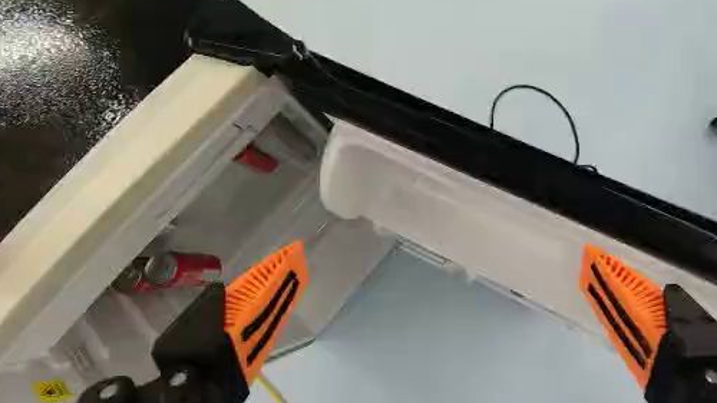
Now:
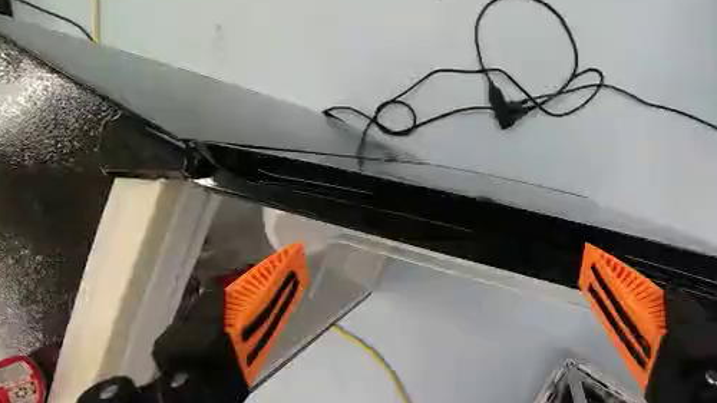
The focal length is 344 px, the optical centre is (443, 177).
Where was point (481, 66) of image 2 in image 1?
hidden
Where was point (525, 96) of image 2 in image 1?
hidden
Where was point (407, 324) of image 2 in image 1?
[346, 388]
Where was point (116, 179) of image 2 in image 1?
[192, 58]
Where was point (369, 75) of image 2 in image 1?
hidden
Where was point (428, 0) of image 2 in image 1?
[456, 71]
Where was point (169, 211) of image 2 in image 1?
[236, 103]
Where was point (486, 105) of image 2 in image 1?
hidden
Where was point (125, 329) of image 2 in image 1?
[113, 221]
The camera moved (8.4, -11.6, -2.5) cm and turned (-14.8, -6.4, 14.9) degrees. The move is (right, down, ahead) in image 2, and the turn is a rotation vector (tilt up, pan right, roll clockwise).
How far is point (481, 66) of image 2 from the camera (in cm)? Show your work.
Same point in image 1: hidden, so can't triangulate
Depth by eye ≈ 103.5 cm
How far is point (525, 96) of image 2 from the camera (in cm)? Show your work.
Same point in image 1: hidden, so can't triangulate
Depth by eye ≈ 100.6 cm
